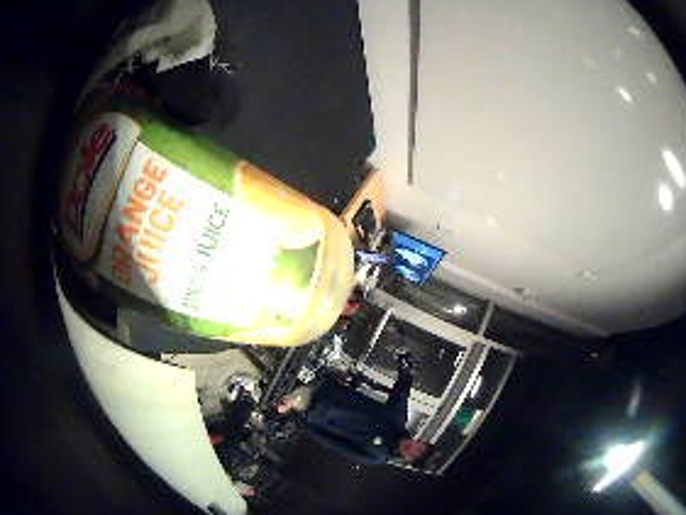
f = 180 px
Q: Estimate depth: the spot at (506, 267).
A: The camera is 84.8 centimetres from the spot at (506, 267).
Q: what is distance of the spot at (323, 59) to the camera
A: 27.1 centimetres or so.
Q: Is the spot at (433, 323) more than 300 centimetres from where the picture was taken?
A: no
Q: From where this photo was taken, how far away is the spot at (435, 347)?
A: 216.5 centimetres or so.
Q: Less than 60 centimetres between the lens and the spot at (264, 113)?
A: yes
